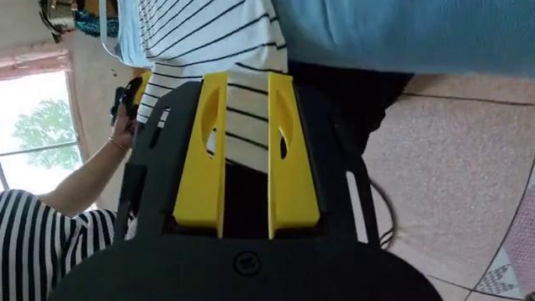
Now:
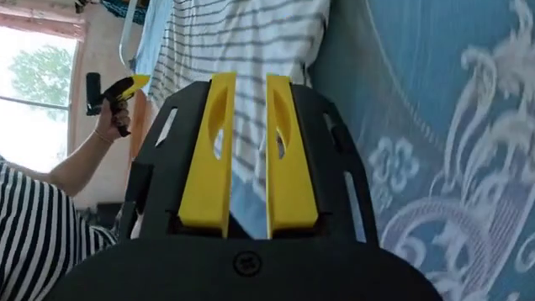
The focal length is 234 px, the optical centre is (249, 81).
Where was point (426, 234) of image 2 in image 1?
out of view
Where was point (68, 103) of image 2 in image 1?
[75, 137]
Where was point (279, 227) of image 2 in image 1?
on the gripper
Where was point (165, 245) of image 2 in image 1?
on the gripper
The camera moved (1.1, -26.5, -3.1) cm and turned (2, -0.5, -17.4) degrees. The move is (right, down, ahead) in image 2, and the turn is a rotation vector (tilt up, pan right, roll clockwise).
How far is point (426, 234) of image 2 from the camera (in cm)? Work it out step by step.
In image 1: out of view, so can't triangulate
Estimated depth ~ 13.8 cm
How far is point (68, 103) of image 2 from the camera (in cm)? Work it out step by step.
In image 1: (75, 137)
Lens distortion: too large to triangulate
Estimated depth ~ 334.4 cm
